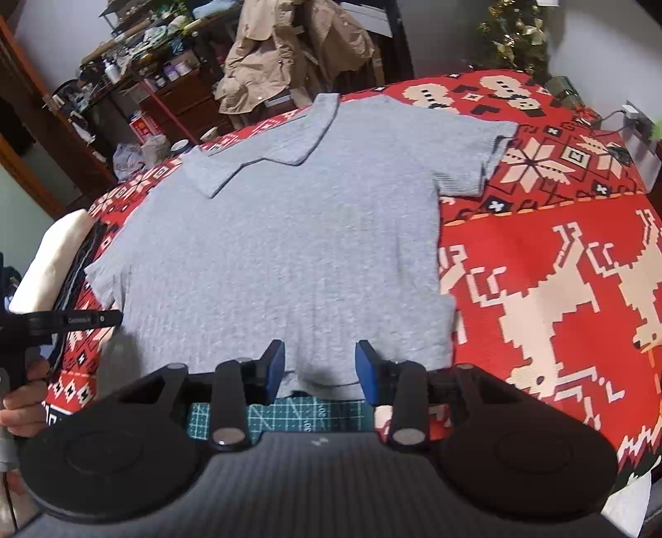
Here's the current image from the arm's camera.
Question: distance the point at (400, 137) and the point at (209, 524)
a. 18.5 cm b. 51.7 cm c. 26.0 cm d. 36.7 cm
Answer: d.

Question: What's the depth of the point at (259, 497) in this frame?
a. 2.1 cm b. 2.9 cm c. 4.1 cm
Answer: c.

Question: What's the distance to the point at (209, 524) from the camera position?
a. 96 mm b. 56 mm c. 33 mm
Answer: c.

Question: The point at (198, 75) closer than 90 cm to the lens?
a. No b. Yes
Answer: a.

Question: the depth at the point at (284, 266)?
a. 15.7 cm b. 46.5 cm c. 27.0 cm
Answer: c.

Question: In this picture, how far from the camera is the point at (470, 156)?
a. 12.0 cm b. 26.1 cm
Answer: b.

